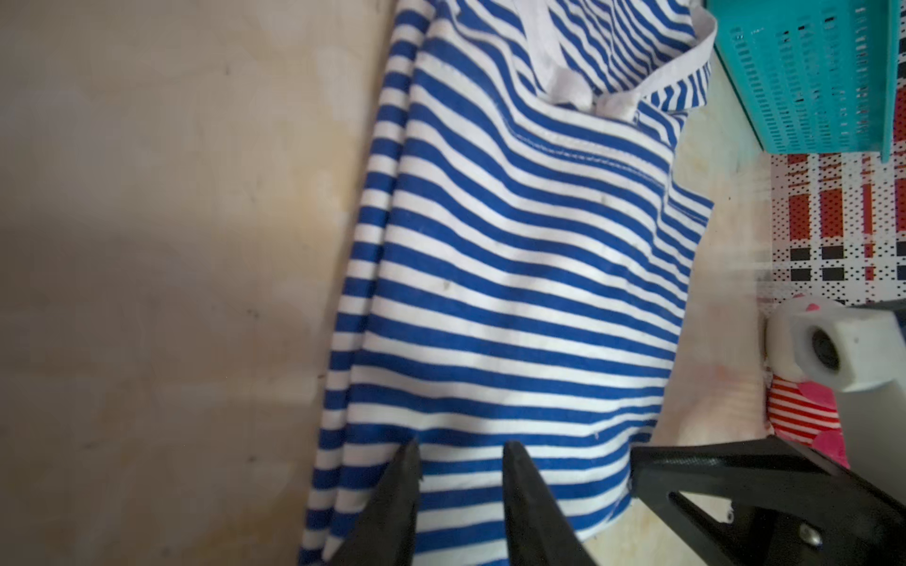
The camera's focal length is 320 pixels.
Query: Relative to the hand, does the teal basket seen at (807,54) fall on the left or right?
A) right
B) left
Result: A
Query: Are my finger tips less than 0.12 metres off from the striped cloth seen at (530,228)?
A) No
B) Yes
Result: B
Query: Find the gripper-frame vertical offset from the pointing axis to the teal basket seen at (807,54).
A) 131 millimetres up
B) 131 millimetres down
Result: A
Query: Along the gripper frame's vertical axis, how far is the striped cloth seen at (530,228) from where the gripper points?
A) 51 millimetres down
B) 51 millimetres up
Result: B
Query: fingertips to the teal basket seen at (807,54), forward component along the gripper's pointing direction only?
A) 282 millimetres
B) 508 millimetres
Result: A
